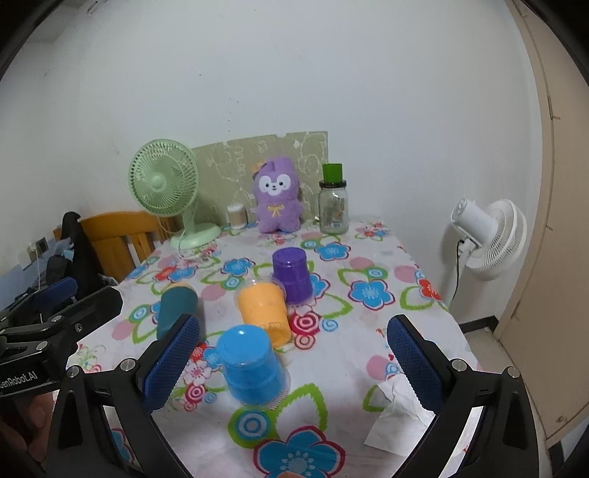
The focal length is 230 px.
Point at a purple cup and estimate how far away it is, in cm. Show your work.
Location: (293, 274)
Opposite edges: (285, 247), (297, 305)
Span in the image = √((297 - 285)² + (305 - 247)²) = 59 px
Actual span ≈ 9.3 cm
Distance from the camera = focal length × actual span / span in the image = 230 × 9.3 / 59 = 36.3 cm
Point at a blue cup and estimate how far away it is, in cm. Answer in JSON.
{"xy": [250, 368], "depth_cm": 18.1}
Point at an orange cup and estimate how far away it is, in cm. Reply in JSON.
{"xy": [263, 309], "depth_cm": 27.6}
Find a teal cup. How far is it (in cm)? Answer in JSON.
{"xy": [175, 307], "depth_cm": 29.2}
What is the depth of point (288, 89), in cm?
55.6
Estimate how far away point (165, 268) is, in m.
0.513
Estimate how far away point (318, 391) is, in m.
0.220
